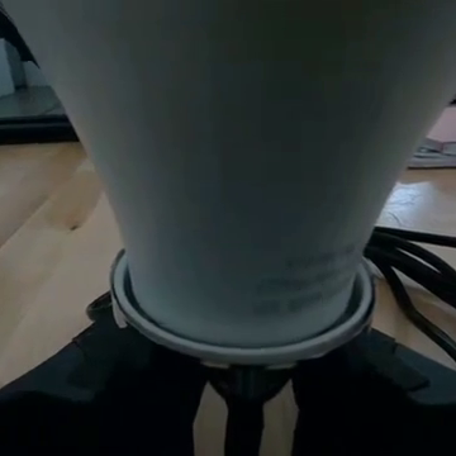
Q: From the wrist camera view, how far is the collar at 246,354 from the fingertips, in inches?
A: ~1.7 inches.
